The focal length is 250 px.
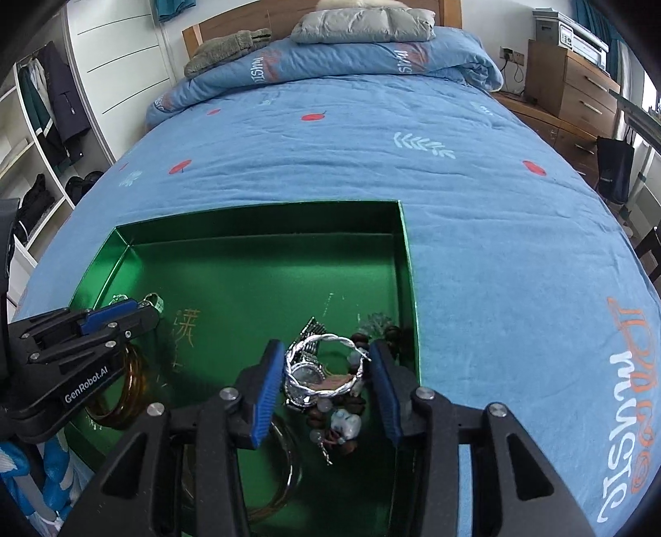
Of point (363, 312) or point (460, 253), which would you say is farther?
point (460, 253)

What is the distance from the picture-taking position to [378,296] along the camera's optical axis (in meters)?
0.162

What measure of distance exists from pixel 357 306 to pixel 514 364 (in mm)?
112

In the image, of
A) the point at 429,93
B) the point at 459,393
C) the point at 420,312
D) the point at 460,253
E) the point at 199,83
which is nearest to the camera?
the point at 459,393

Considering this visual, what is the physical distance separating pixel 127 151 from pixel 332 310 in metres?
1.070

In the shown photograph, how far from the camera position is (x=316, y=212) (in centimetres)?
18.2

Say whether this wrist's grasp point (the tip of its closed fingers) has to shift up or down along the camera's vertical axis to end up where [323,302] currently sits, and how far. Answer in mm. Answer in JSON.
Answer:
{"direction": "up", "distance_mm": 21}

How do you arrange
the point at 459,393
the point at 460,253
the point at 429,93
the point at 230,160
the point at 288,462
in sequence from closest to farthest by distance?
the point at 288,462 → the point at 459,393 → the point at 460,253 → the point at 230,160 → the point at 429,93

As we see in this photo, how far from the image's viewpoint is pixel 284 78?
0.721 m

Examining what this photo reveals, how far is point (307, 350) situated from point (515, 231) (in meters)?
0.208

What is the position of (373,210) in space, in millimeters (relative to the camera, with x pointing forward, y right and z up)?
(175, 33, 48)

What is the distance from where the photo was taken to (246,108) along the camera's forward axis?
55.4 cm

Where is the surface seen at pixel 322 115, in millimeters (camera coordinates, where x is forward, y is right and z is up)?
(408, -9, 306)

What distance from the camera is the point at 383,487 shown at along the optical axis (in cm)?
9.3

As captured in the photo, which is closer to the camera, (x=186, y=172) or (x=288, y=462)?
(x=288, y=462)

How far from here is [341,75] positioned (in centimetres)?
69.9

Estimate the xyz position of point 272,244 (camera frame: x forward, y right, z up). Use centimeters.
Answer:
(19.8, -4.4, 2.7)

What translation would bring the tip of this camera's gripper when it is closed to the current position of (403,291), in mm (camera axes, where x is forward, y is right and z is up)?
(13, 43, 29)

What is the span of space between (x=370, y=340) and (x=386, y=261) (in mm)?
63

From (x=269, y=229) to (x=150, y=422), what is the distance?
16.7 cm

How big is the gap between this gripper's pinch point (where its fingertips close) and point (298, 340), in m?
0.025

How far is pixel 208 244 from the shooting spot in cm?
20.7

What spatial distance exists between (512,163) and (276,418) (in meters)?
0.405

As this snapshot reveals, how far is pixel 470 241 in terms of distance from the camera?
184 mm

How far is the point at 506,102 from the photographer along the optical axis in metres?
0.724

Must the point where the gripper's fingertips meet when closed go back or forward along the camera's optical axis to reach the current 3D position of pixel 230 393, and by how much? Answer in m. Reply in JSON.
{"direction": "back", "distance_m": 0.058}

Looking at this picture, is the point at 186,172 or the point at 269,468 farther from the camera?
the point at 186,172
